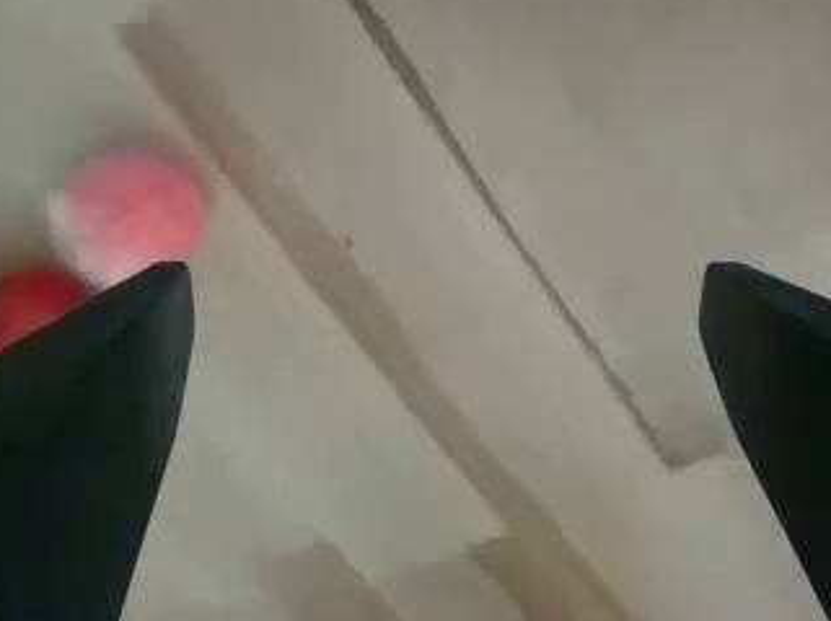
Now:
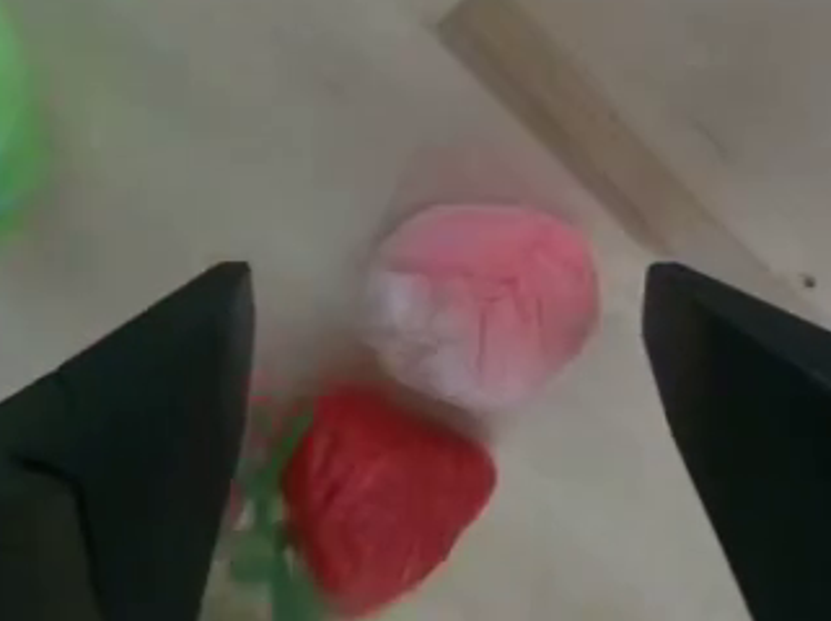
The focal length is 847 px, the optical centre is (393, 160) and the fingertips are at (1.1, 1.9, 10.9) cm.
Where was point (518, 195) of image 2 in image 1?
[160, 152]
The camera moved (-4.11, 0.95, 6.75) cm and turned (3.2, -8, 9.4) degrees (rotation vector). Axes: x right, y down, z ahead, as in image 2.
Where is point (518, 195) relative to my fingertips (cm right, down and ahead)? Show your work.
Same point in image 1: (160, 152)
Lens distortion: small
Without the rotation = (160, 152) rotated by (-3.2, 8, -9.4) degrees = (288, 226)
Parallax in x = 288 - 518 = -230 px
Pixels from centre = 288 - 393 = -105 px
Depth = (focal length * move right - pixels from centre * move ahead) / parallax = (847 * (-4.11) - (-105) * 6.75) / (-230) = (-3481.17 - (-708.75)) / (-230) = -2772.42 / (-230) = 12.1 cm
Right of the camera = (x - centre x) * depth / focal length = (518 - 393) * 12.1 / 847 = 1.8 cm
Down from the camera = (y - centre y) * depth / focal length = (195 - 160) * 12.1 / 847 = 0.5 cm
Offset = (right, down, depth) - fingertips = (1.8, 0.5, 12.1) - (1.1, 1.9, 10.9) = (0.7, -1.4, 1.2) cm
Between the fingers? maybe
